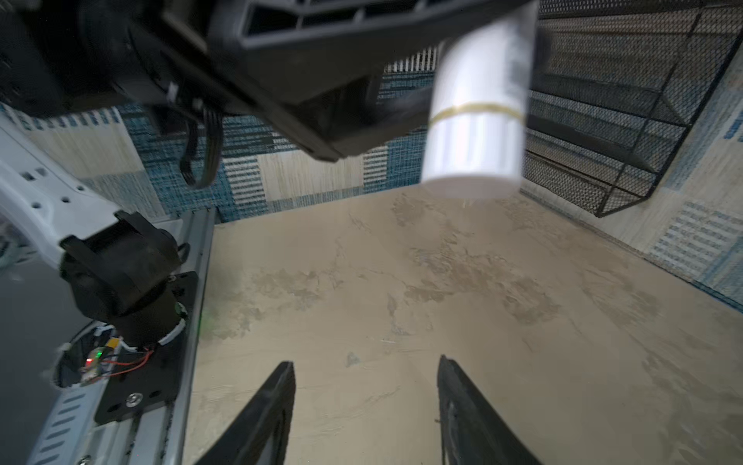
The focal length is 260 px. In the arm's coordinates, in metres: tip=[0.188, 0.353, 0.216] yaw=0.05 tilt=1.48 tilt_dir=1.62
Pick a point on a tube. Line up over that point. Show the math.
Tube: at (474, 120)
Where the gripper would land: below the image
Gap right in the image ≈ 0.025 m
Gap up in the image ≈ 0.012 m
Image right, in the arm's axes = (cos(yaw), sin(yaw)) = (cos(0.05), sin(0.05)) = (0.999, 0.050)
Image up, in the arm's axes = (-sin(yaw), cos(yaw)) = (-0.050, 0.999)
Move = gap right · image right + gap up · image up = 0.025 · (0.999, 0.050) + 0.012 · (-0.050, 0.999) = (0.024, 0.013) m
Goal = tip + move = (0.188, 0.353) + (0.024, 0.013) = (0.212, 0.366) m
Length of the move = √(0.024² + 0.013²) = 0.027 m
Lined up already (within 0.02 m)? 0.027 ≥ 0.02, so no
